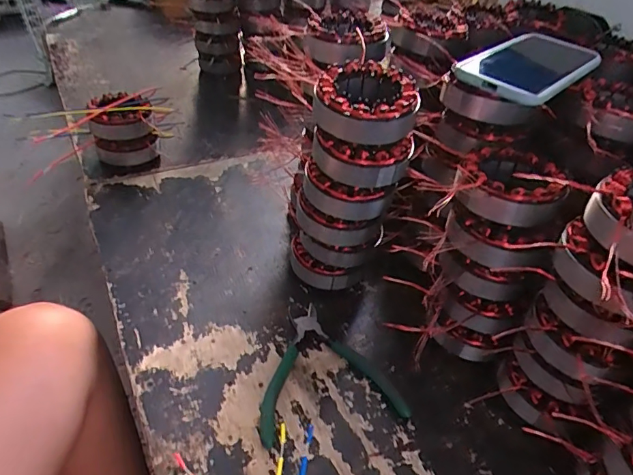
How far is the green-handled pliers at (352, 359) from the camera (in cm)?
43.1
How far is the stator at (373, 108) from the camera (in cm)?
38.4
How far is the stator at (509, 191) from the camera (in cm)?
38.2
